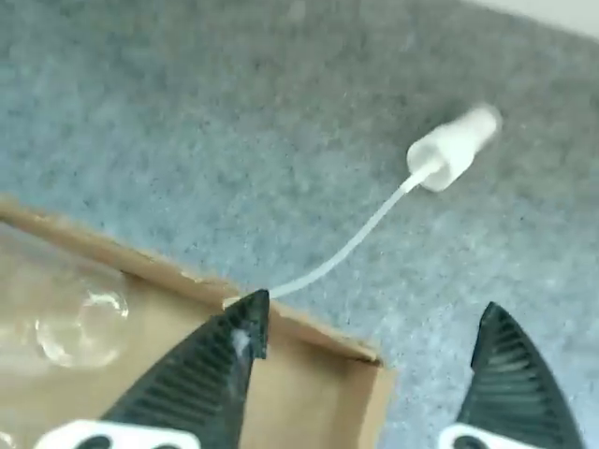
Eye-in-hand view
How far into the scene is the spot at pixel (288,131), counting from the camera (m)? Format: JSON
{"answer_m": 0.19}
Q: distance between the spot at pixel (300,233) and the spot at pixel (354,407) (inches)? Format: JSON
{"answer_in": 3}
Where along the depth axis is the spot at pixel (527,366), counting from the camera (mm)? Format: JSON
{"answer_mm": 92}
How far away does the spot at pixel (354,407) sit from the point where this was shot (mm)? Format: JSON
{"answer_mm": 143}
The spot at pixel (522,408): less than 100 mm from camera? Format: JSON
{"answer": true}
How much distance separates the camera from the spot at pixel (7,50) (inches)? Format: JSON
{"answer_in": 8}
